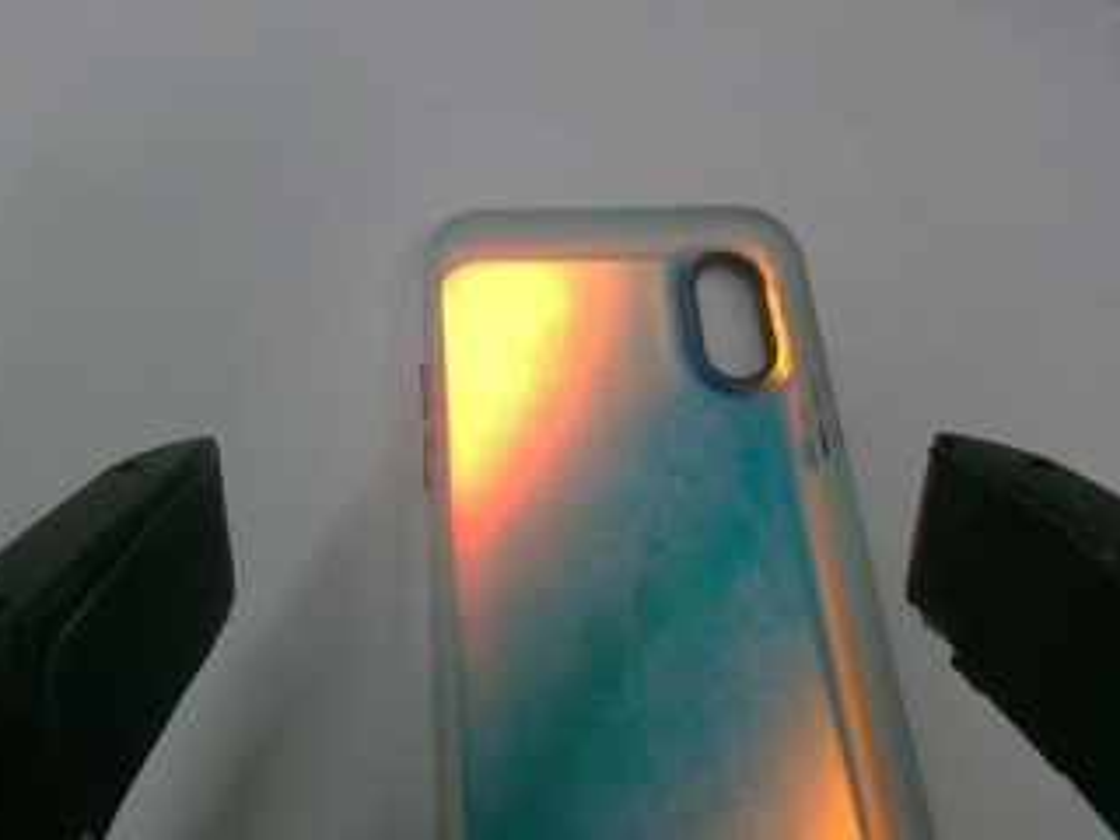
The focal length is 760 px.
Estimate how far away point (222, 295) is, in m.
0.148
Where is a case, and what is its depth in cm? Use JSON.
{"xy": [645, 579], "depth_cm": 13.4}
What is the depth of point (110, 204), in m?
0.153
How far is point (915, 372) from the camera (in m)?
0.156
